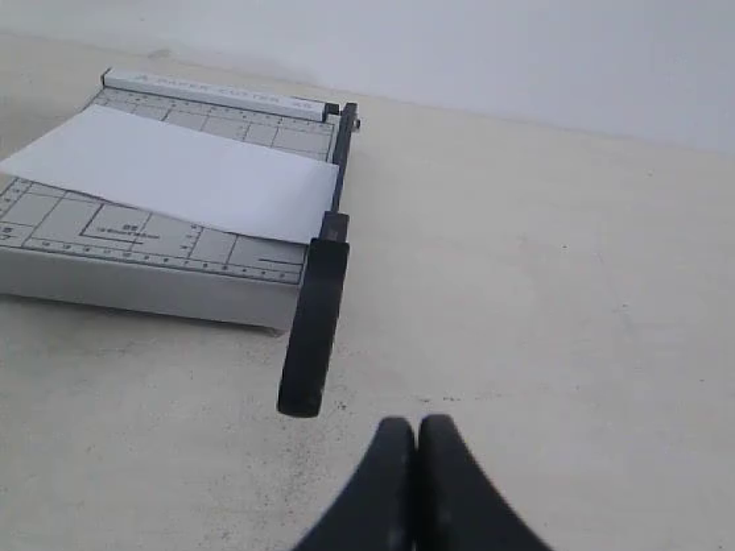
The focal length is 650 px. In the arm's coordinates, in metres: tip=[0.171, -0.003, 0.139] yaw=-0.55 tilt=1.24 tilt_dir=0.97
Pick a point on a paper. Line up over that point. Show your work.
Paper: at (178, 173)
Going straight down, the gripper lands: below the picture
Offset right in the picture ≈ -0.131 m
Offset up in the picture ≈ 0.294 m
Picture right, in the arm's axes = (cos(yaw), sin(yaw)) = (cos(-0.55), sin(-0.55)) = (0.853, -0.523)
Picture up, in the arm's axes = (-sin(yaw), cos(yaw)) = (0.523, 0.853)
Move = offset right * picture right + offset up * picture up = -0.131 * (0.853, -0.523) + 0.294 * (0.523, 0.853) = (0.042, 0.319) m
New position = tip + move = (0.171, -0.003) + (0.042, 0.319) = (0.213, 0.316) m
Length of the move = sqrt(0.042^2 + 0.319^2) = 0.322 m
Lined up before the move (within 0.02 m)? 0.322 >= 0.02, so no
